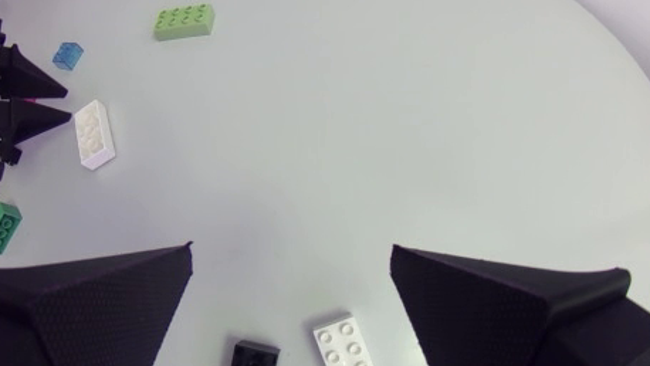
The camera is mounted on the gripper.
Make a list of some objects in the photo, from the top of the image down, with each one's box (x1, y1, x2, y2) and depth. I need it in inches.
1. light green toy brick: [155, 4, 214, 41], 11.8 in
2. blue toy brick: [53, 43, 84, 71], 12.2 in
3. white toy brick: [74, 101, 116, 170], 10.3 in

